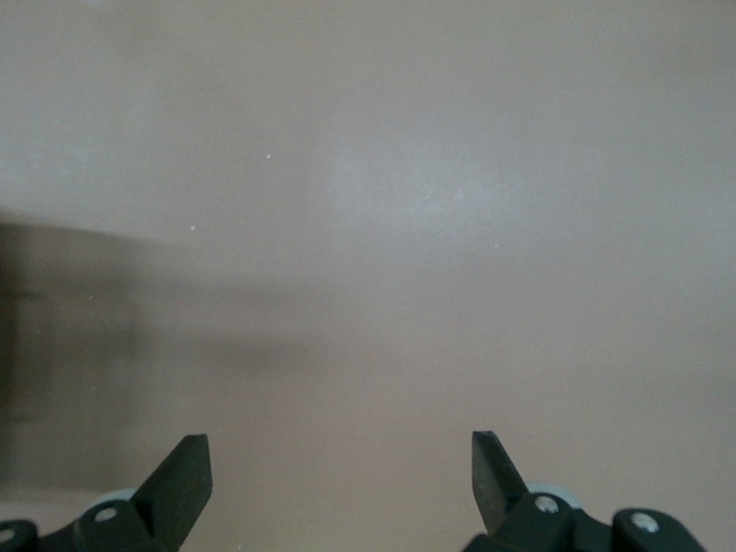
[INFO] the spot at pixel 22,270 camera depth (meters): 0.570
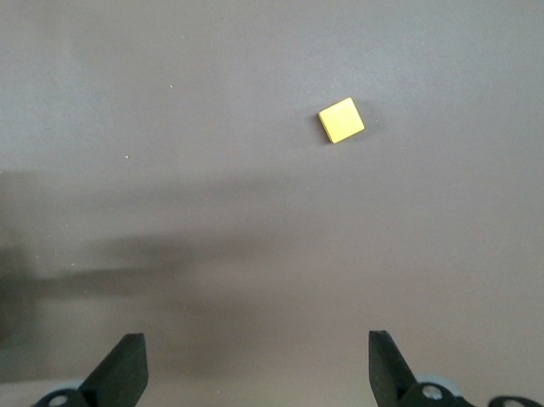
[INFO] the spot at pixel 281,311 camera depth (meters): 0.652
